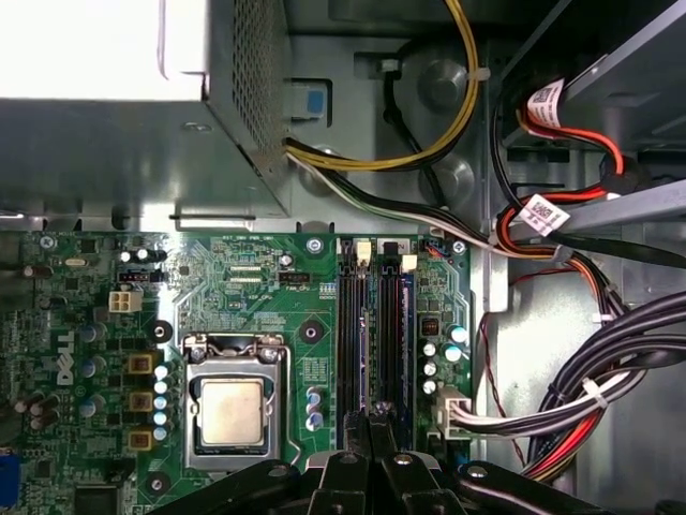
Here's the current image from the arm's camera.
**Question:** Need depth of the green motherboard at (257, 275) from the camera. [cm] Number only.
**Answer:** 21.3

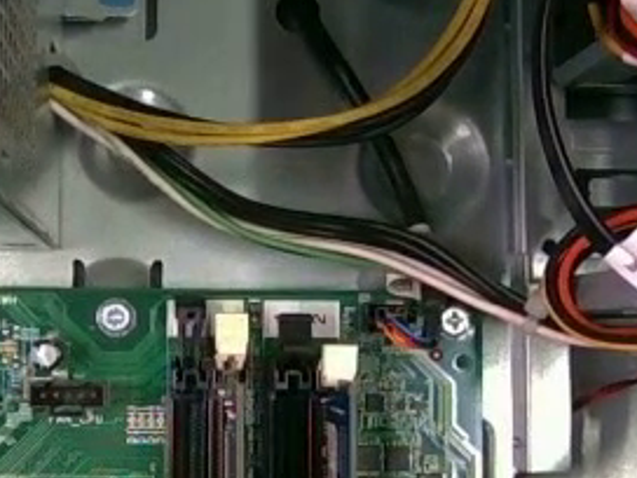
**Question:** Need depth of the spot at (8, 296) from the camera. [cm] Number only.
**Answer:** 19.2

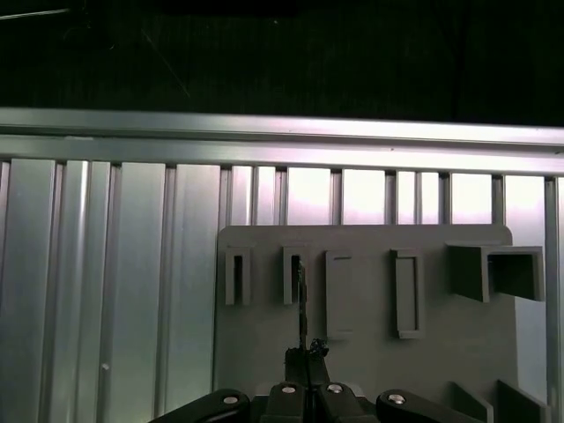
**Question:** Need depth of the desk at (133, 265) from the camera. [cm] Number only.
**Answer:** 24.3

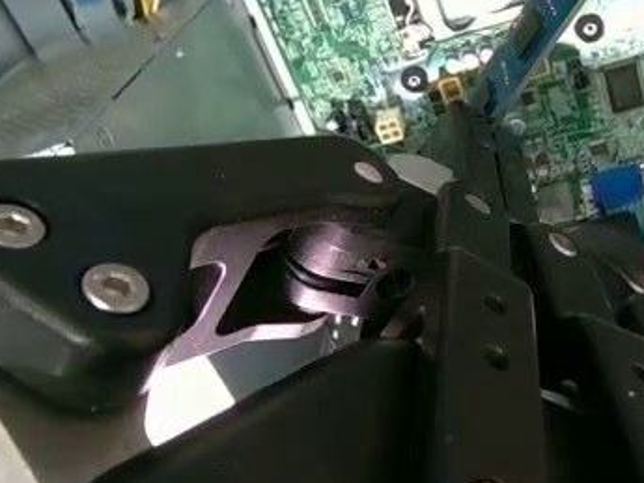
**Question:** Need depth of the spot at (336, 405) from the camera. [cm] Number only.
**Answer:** 7.7

